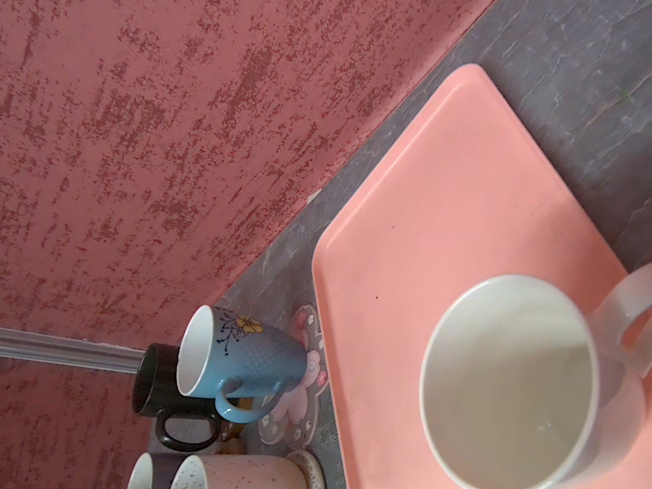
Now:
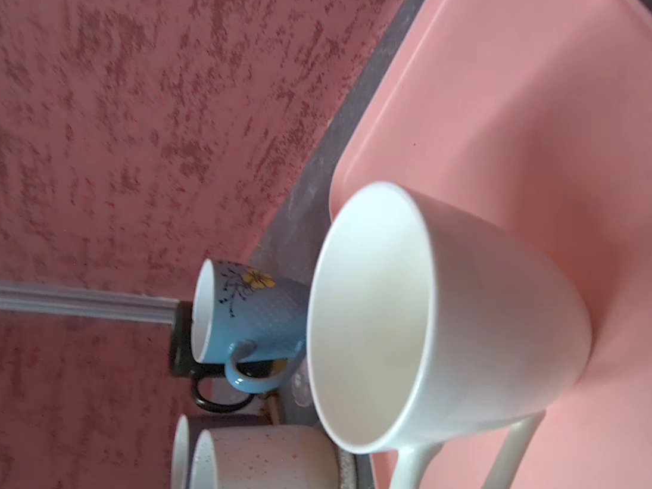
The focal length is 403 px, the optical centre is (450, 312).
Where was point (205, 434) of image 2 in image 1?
[192, 458]
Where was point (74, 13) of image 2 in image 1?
[107, 94]
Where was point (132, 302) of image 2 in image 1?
[71, 347]
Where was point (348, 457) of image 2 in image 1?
[319, 483]
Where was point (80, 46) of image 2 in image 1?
[103, 118]
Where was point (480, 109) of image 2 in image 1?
[447, 209]
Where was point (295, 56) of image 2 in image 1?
[290, 145]
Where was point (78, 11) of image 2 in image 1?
[111, 93]
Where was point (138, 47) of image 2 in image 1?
[155, 124]
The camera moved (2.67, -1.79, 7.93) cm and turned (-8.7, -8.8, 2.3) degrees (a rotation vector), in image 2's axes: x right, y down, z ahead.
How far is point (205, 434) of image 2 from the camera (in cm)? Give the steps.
In image 1: (192, 458)
Lens distortion: small, but non-square pixels can throw off triangulation
Estimated depth ~ 31.3 cm
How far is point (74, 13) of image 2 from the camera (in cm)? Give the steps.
In image 1: (107, 94)
Lens distortion: small, but non-square pixels can throw off triangulation
Estimated depth ~ 34.3 cm
